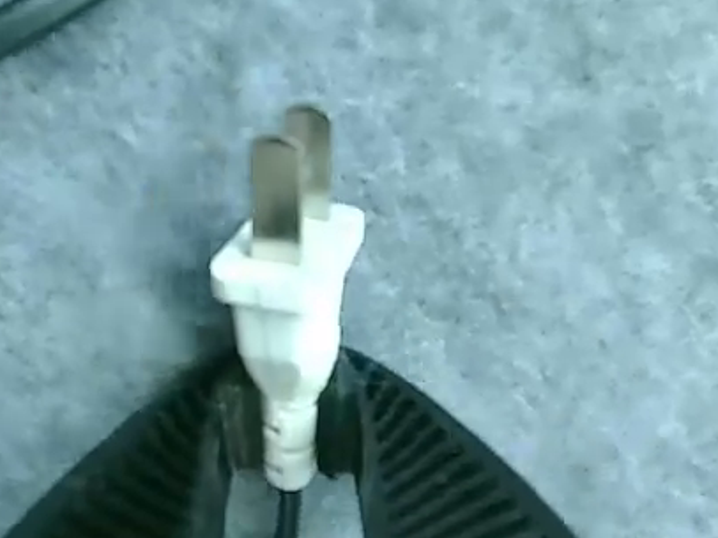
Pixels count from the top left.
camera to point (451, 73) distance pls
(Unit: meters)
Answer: 0.10
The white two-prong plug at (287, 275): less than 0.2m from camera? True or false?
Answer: True
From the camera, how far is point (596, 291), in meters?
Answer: 0.12
